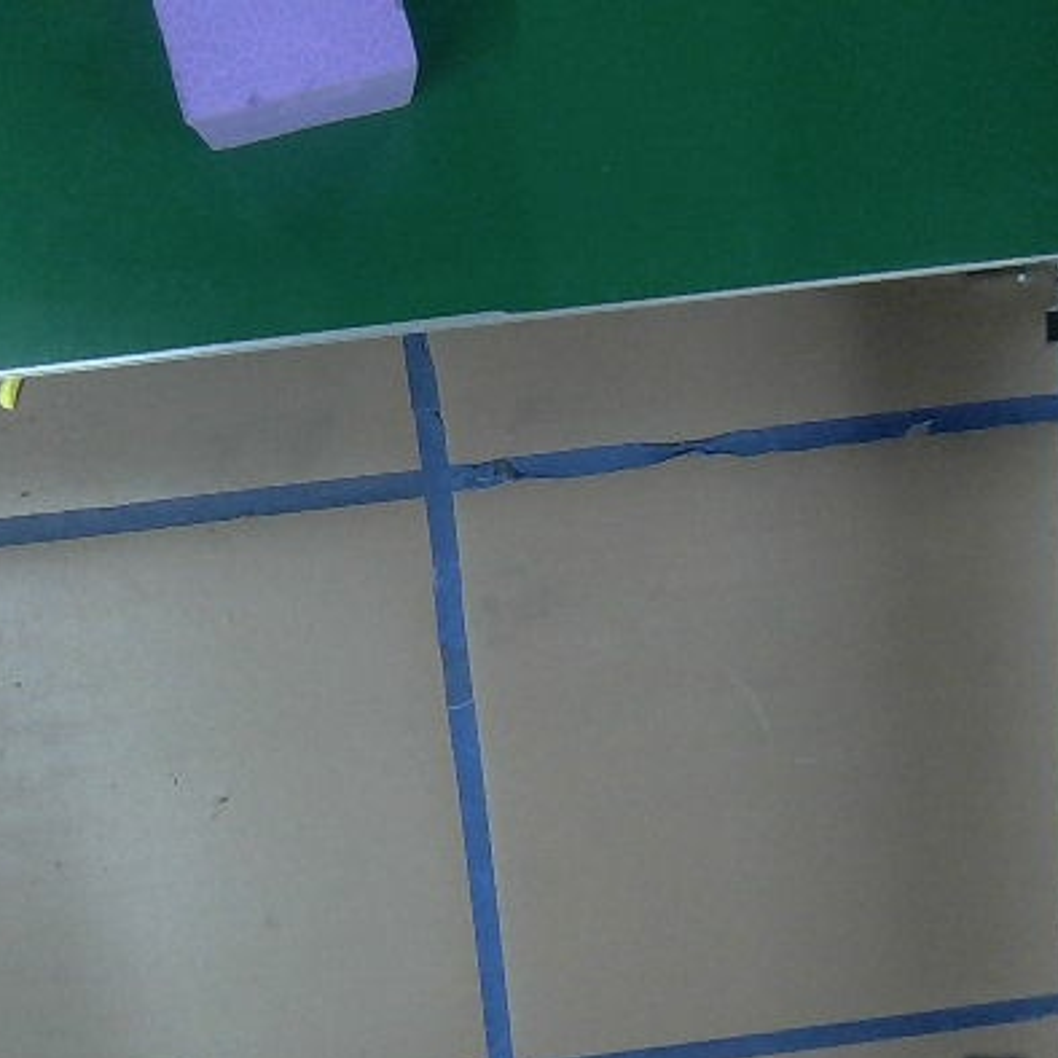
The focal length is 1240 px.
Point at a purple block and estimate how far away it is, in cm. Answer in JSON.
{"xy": [267, 68], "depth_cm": 33.8}
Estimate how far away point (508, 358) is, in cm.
45.8
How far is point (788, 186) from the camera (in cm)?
37.5
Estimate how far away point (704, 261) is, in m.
0.377
